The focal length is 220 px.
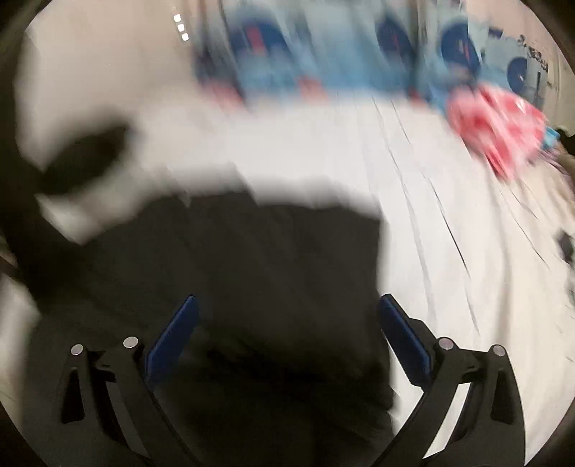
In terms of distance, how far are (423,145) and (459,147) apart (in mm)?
115

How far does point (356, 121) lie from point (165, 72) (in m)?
0.99

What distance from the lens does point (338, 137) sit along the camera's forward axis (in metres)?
0.53

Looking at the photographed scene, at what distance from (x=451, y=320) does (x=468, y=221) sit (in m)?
0.19

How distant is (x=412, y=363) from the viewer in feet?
0.22

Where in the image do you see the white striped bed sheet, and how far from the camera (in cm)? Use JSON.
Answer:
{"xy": [413, 201], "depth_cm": 34.7}

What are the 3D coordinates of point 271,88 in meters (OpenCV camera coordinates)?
(-0.056, -0.553, 0.705)

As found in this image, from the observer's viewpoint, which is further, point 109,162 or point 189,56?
point 189,56

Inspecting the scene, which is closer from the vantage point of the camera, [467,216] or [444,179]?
[467,216]

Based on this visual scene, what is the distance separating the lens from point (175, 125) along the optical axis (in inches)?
26.49

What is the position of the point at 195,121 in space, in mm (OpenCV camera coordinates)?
(-338, -424, 702)

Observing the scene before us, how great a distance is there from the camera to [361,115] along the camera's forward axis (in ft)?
1.93

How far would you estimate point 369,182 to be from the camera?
403mm

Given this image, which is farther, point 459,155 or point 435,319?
point 459,155

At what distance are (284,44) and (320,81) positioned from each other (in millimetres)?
200

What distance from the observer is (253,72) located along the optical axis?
2.176 feet

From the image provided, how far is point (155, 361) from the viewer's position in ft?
0.20

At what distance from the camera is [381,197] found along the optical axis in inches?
14.61

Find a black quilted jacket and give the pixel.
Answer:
[273, 273]
